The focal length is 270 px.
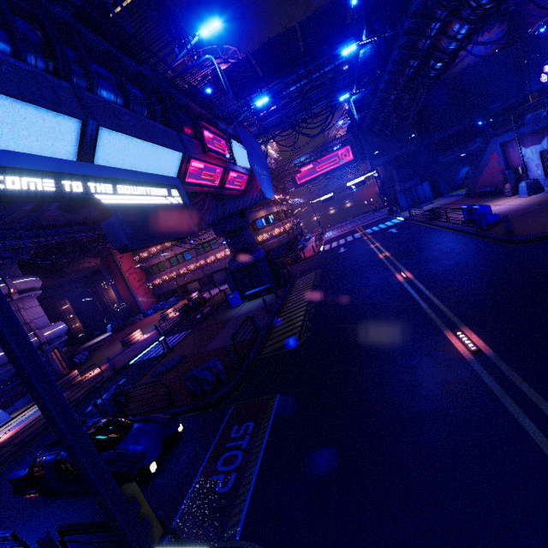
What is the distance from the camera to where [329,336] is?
1165cm

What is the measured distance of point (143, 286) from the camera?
43625 mm

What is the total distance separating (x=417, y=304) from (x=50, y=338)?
27339mm

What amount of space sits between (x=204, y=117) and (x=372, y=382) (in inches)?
614

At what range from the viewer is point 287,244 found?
41156 mm

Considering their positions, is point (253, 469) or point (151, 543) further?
point (253, 469)

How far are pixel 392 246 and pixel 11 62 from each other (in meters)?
22.8

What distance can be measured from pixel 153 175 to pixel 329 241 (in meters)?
37.5

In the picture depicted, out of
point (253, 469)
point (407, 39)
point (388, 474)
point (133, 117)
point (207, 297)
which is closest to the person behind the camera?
point (388, 474)

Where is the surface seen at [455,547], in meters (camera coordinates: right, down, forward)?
(2.57, 3.88, 3.89)

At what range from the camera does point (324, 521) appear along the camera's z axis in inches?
193

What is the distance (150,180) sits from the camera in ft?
21.0

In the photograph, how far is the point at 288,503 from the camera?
5.48 metres

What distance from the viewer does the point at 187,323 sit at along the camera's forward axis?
26.2m

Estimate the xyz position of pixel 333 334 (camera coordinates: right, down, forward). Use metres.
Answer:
(2.54, 2.58, 11.71)

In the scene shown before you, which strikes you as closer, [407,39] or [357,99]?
[407,39]

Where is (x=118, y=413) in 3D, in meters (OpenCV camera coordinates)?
(-6.99, 6.30, 12.33)

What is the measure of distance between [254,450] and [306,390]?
7.86 ft

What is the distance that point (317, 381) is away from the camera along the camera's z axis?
8.97 metres

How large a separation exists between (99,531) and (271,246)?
35281mm

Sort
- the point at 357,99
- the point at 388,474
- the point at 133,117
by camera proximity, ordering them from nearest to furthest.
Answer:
the point at 388,474 < the point at 133,117 < the point at 357,99

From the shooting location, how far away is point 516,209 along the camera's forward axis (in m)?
17.6
